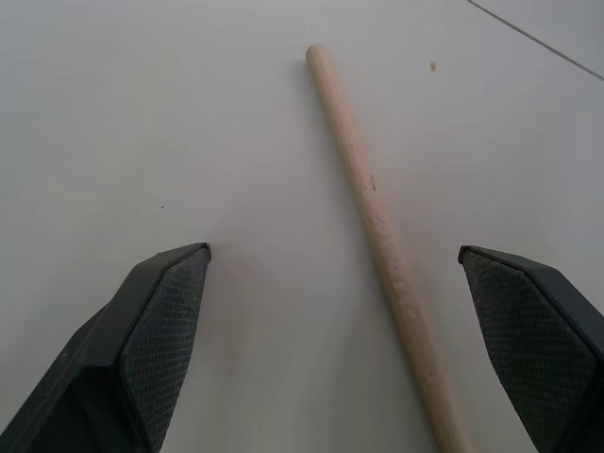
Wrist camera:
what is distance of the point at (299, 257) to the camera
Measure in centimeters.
10.2 cm.
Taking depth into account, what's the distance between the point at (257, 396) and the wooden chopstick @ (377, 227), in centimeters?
5.2 cm.
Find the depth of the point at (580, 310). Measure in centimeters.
6.3 cm.
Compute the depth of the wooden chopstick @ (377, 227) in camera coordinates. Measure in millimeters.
101 mm.
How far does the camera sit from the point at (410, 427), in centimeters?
8.7 cm.
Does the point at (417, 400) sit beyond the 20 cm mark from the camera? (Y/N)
N.
